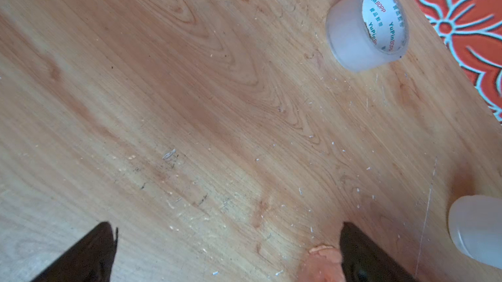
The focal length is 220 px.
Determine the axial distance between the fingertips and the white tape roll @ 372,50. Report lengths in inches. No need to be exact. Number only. 7
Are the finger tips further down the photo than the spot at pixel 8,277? no
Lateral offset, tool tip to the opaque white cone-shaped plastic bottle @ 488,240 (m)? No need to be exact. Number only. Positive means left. -0.33
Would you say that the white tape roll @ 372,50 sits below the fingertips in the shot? no
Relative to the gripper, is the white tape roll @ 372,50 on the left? no
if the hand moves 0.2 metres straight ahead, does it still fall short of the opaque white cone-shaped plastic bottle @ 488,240 no
